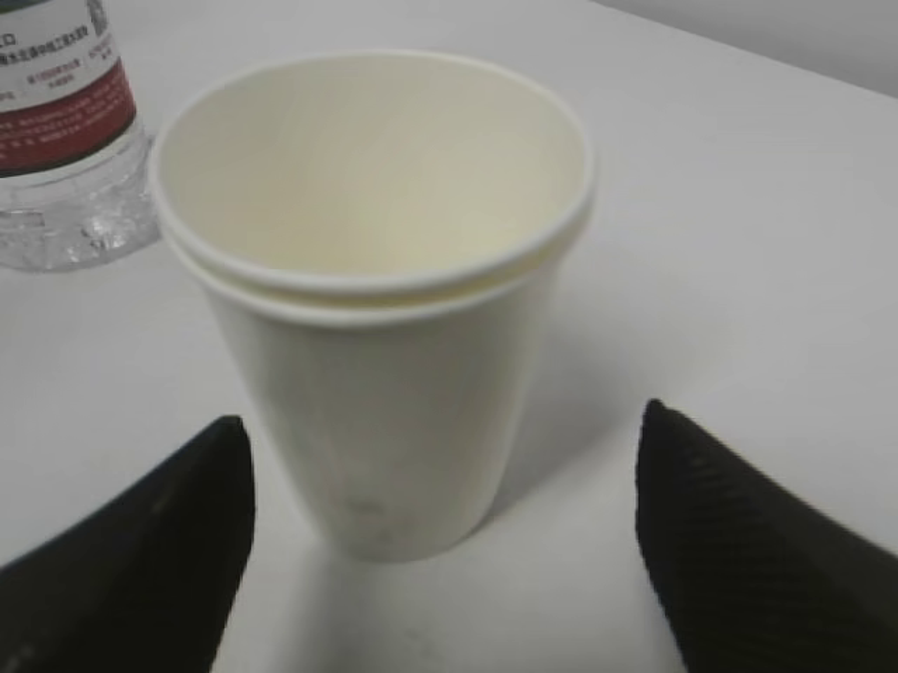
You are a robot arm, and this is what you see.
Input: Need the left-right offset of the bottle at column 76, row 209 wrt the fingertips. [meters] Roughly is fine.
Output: 0.11 meters to the left.
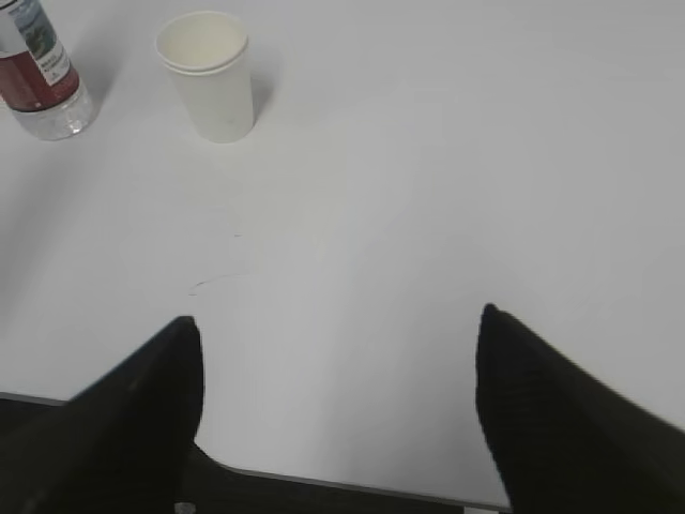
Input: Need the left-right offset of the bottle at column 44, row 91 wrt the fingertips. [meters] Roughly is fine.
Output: 0.23 meters to the left.
